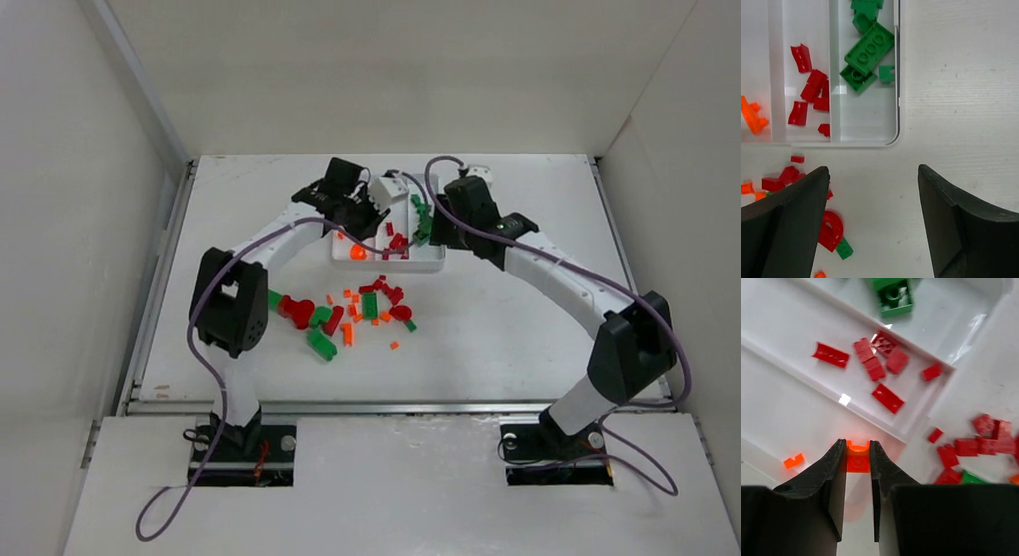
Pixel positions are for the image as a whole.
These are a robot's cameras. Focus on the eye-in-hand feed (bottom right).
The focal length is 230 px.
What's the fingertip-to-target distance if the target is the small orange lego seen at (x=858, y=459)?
11 mm
